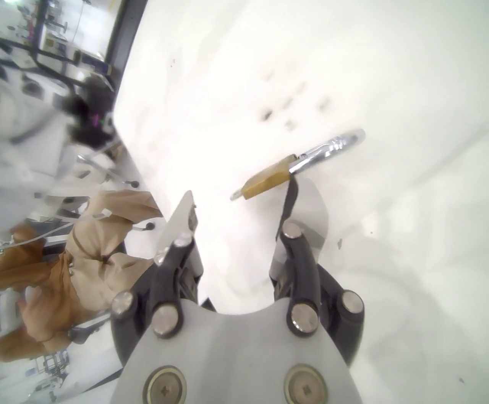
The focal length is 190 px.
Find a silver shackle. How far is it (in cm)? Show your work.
Position in the image: (332, 148)
Edge pixels: (289, 169), (364, 131)
Size in the image = sqrt((364 - 289)**2 + (169 - 131)**2) = 84 px
True size ~ 5.6 cm
Depth = focal length * true size / size in the image = 190 * 5.6 / 84 = 12.7 cm
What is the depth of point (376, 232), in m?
0.117
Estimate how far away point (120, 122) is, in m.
0.374
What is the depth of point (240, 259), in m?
0.187
